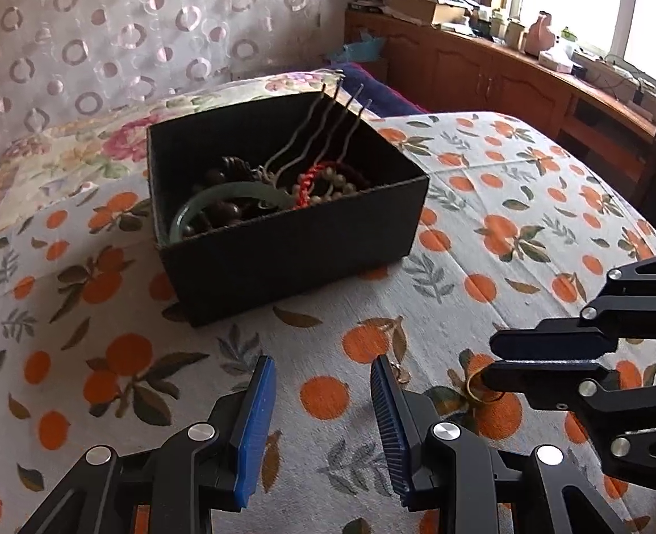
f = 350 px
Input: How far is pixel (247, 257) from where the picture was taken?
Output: 14.4 centimeters
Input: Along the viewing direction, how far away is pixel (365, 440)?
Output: 13.2 centimeters
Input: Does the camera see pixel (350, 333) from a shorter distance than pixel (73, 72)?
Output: yes
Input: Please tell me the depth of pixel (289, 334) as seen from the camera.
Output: 16.6 centimeters
